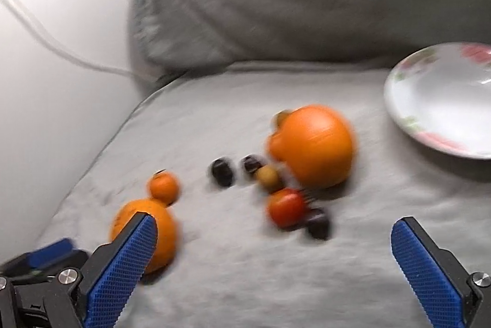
Operator: Suppose the left side of the image were blacked out. Would the part of the flowered plate near (466, 99) be hidden?
Robot: no
Operator: Which half of the photo should I crop off to remove the part of the flowered plate near (466, 99), right or left?
Robot: right
Operator: In the sentence 'the large orange near (317, 139) is ___ than the tomato near (286, 206)', which word makes the sentence true, bigger or smaller?
Robot: bigger
